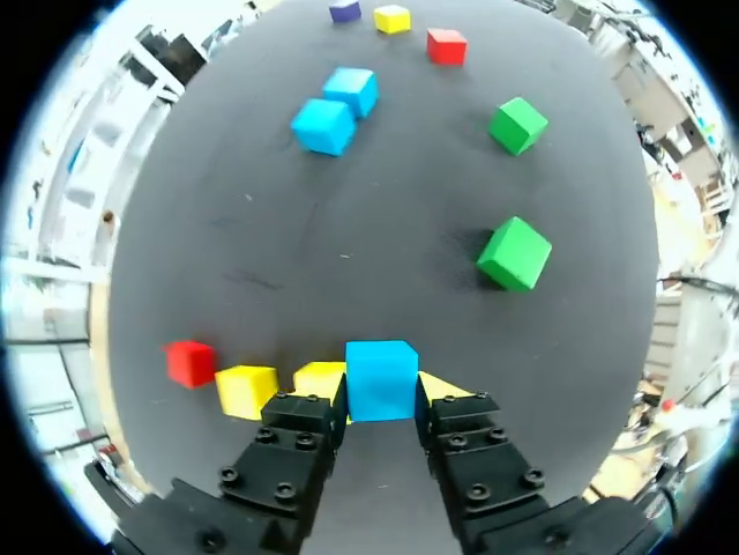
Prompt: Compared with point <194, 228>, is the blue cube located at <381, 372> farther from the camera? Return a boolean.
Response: False

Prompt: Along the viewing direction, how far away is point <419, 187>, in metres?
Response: 0.150

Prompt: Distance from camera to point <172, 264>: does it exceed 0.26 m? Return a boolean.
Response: False

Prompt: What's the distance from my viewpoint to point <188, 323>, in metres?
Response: 0.161

